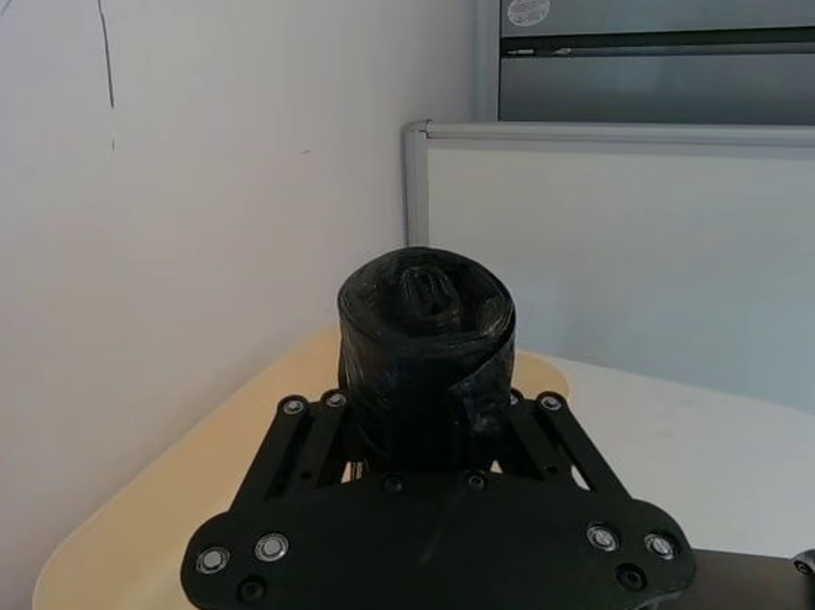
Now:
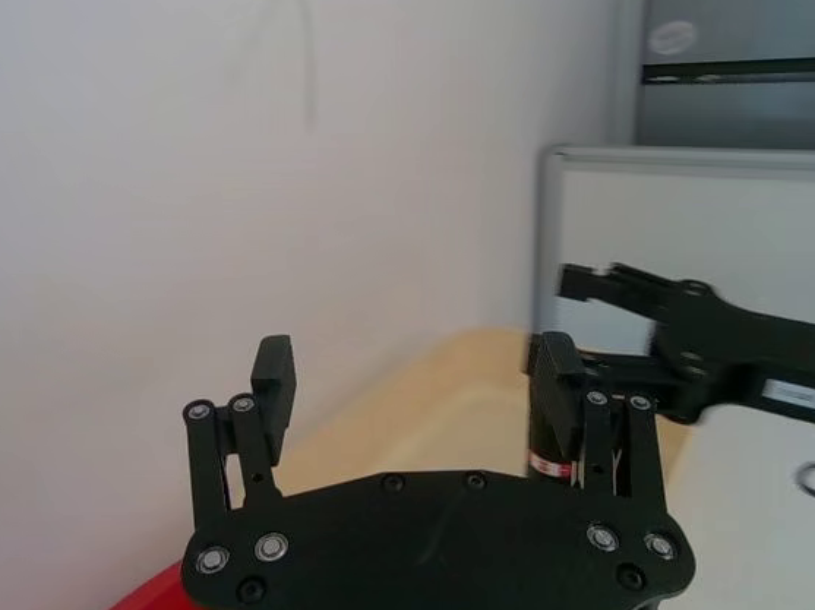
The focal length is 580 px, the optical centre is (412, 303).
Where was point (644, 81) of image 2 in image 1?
[502, 54]
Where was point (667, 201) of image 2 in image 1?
[530, 177]
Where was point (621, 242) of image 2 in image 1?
[488, 220]
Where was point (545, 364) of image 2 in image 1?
moved
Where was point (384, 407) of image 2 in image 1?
[234, 426]
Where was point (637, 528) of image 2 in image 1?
on the gripper
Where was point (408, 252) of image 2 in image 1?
[257, 246]
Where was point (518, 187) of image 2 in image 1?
[379, 168]
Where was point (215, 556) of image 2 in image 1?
on the gripper
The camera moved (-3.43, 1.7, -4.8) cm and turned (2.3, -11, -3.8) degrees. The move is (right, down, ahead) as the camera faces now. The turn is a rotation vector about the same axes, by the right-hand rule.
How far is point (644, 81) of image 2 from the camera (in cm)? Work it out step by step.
Match in image 1: (502, 54)
Lens distortion: small
Without the rotation = (502, 54) rotated by (-2.3, 11, 3.8) degrees = (635, 79)
Shift in x = 635 - 644 = -9 px, too small to triangulate
Depth by eye ~ 105.9 cm
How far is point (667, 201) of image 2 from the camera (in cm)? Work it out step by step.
Match in image 1: (530, 177)
Lens distortion: small
Without the rotation = (530, 177) rotated by (-2.3, 11, 3.8) degrees = (659, 207)
Shift in x = 659 - 667 = -8 px, too small to triangulate
Depth by eye ~ 77.6 cm
